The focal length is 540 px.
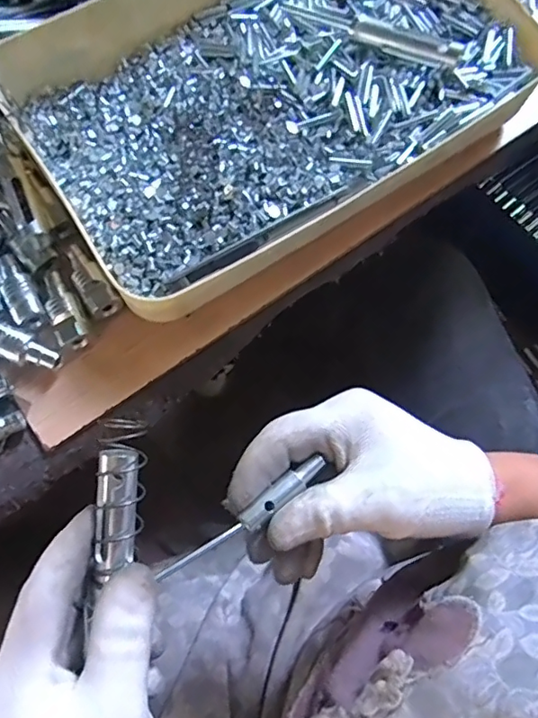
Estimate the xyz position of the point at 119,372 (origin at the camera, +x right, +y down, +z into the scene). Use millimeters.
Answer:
(-93, 9, 326)

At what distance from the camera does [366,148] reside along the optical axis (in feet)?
1.146

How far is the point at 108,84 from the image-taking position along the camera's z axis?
0.394m

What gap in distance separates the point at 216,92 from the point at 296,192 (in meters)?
0.116

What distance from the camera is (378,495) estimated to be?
0.253 meters

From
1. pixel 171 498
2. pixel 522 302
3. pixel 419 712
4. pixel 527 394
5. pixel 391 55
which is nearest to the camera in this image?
pixel 419 712

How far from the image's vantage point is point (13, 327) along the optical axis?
320 millimetres

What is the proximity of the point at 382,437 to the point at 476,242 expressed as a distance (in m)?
0.460

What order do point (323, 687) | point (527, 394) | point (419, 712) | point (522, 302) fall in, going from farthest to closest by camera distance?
point (522, 302) → point (527, 394) → point (323, 687) → point (419, 712)

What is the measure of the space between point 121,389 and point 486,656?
0.228 m

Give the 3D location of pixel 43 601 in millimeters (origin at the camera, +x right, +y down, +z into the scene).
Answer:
(-94, 101, 217)

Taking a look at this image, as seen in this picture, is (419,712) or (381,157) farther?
(381,157)

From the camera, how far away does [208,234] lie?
1.063 feet

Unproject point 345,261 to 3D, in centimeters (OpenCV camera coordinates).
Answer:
(5.2, -6.7, 37.8)

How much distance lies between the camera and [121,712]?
0.202 metres

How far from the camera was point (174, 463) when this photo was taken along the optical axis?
0.853 m

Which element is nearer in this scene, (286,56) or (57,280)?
(57,280)

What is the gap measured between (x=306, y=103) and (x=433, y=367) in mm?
264

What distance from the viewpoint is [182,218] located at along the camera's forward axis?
326mm

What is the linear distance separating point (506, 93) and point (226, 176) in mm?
193

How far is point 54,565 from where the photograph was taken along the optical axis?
0.222 meters

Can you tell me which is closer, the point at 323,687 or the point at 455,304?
the point at 323,687

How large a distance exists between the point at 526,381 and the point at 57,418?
41.6 cm
